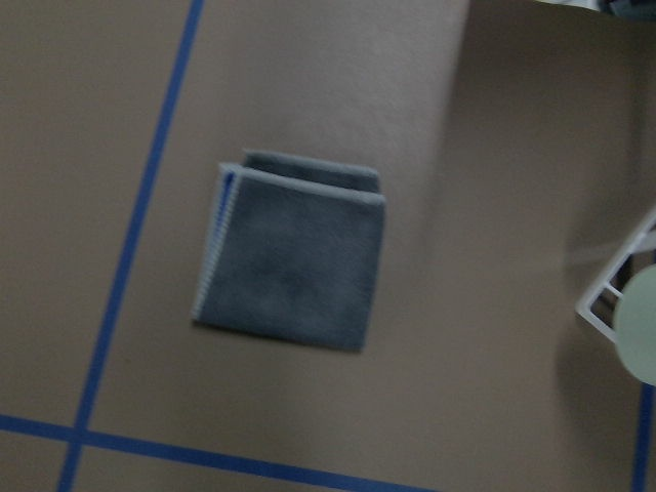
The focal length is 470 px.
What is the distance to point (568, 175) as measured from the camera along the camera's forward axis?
1.222ft

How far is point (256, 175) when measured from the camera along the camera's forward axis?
348 millimetres

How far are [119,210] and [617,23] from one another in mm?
430

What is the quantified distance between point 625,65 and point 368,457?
14.67 inches

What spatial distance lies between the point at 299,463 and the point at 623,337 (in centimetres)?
22.8

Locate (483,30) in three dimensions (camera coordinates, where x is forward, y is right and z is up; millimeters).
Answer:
(388, 126, 176)

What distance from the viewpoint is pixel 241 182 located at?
0.346m

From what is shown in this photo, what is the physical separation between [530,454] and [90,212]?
36.9cm

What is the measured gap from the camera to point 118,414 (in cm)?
33.6

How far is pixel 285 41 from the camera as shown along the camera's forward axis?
380 millimetres

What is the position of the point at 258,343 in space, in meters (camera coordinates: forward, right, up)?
(0.346, -0.051, -0.073)

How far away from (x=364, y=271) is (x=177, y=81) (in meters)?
0.208

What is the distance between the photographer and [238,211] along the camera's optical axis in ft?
1.134

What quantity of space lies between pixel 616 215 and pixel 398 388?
21.7 centimetres

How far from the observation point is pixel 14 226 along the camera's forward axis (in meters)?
0.351

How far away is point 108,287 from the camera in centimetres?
34.8

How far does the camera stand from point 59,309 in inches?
13.55

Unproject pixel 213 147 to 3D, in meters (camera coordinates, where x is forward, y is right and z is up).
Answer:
(0.365, -0.089, 0.075)

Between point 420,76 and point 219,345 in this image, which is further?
point 420,76

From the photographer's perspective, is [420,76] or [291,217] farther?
[420,76]

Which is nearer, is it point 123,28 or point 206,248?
point 206,248
